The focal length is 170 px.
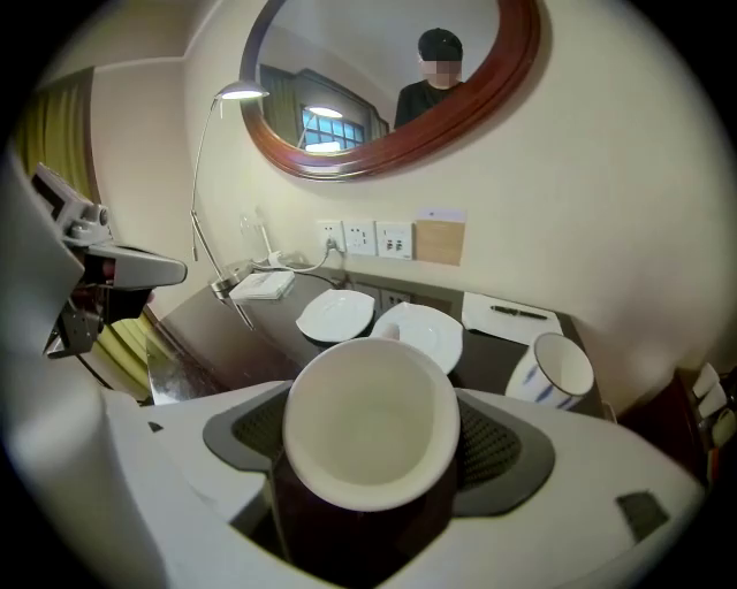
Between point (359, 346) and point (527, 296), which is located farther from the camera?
point (527, 296)

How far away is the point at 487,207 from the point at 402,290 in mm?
249

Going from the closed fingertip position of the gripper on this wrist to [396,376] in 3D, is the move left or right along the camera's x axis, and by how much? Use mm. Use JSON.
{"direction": "right", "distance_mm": 22}

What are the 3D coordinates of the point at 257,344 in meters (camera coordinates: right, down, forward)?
(-0.218, 0.090, 0.293)

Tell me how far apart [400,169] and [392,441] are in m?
0.411

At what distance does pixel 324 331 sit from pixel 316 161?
393 mm

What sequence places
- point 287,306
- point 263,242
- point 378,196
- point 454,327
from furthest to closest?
point 263,242
point 287,306
point 378,196
point 454,327

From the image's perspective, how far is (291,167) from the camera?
0.374 m

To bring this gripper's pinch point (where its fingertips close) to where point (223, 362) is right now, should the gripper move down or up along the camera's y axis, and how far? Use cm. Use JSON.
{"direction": "down", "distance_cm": 6.9}

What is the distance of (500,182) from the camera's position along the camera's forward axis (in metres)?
0.231

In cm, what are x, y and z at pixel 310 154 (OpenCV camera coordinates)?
(-14.8, -35.1, 34.1)

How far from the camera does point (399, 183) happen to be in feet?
1.047

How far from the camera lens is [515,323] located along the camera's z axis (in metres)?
0.263

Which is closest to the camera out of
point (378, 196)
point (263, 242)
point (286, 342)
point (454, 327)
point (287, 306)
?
point (454, 327)

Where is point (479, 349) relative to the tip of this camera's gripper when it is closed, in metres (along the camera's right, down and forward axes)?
(0.178, 0.027, 0.134)

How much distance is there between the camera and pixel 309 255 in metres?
0.566

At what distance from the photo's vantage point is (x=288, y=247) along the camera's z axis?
594 mm

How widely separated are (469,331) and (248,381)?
37.6 cm

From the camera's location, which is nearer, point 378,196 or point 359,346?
point 359,346

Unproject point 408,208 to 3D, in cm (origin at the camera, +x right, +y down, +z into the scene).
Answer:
(8.0, -19.1, 34.1)

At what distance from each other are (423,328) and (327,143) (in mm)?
450

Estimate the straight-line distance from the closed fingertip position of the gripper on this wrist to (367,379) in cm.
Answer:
0.9

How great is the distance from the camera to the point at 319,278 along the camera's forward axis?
1.591ft

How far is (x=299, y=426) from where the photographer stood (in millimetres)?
82

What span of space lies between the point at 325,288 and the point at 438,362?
1.060ft

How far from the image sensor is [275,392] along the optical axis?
0.083m

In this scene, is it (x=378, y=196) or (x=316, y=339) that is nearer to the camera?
(x=316, y=339)
